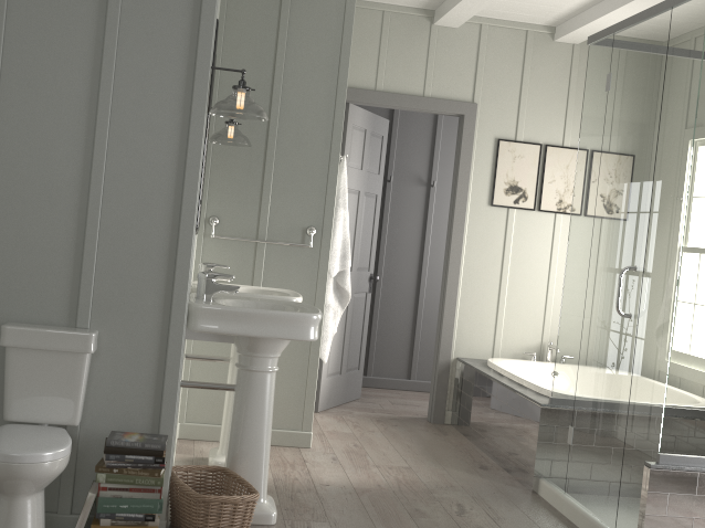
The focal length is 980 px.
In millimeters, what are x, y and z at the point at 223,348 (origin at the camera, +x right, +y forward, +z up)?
(-717, 5433, -470)

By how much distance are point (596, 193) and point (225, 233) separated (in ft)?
6.58

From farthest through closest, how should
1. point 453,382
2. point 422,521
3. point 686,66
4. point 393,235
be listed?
1. point 393,235
2. point 453,382
3. point 422,521
4. point 686,66

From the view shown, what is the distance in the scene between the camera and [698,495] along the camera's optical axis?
3.84m

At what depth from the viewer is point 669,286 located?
3.90 m

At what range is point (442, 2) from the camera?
6328mm

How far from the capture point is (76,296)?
358 centimetres

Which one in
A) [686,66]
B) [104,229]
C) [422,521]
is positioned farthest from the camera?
[422,521]

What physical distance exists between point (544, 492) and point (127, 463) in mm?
2358

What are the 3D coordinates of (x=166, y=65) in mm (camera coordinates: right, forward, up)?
(-688, 3592, 733)

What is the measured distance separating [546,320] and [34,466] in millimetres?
4361

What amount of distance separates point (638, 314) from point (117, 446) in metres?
2.20

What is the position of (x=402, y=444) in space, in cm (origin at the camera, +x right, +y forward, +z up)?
(30, 589, -109)

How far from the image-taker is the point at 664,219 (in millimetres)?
3993

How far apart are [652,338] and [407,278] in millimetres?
4034

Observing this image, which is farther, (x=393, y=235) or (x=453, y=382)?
(x=393, y=235)

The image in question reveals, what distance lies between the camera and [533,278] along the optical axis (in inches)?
266

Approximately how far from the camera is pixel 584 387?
465 centimetres

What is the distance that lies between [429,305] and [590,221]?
3.33 meters

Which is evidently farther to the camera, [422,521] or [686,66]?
[422,521]

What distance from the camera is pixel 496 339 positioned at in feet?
22.0

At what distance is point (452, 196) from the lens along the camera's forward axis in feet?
21.9

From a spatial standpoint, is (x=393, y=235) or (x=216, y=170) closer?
(x=216, y=170)
